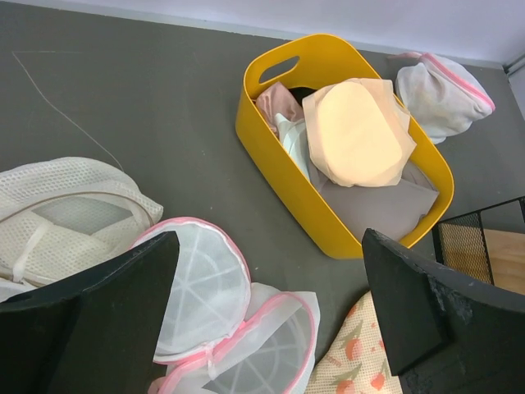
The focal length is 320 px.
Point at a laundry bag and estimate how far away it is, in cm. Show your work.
Position in the image: (208, 300)
Edge pixels: (184, 218), (207, 351)
Span in the image = √((207 − 184)² + (351 − 218)²) = 135 px
Actual span ≈ 15.5 cm
Depth = focal length × actual span / span in the image = 320 × 15.5 / 135 = 36.7 cm
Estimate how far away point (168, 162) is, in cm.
45.8
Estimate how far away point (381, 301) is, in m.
0.124
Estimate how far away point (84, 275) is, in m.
0.093
